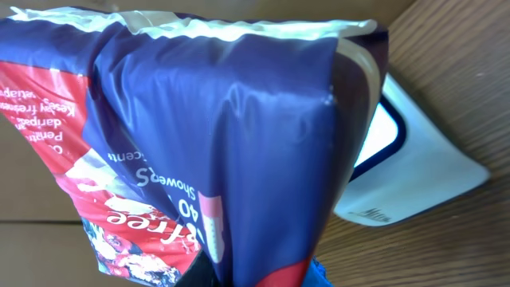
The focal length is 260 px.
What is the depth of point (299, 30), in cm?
6.9
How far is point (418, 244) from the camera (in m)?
0.188
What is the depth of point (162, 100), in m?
0.068
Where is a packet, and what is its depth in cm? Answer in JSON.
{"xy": [223, 136], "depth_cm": 6.1}
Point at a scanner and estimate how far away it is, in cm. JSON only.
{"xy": [414, 159], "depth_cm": 14.9}
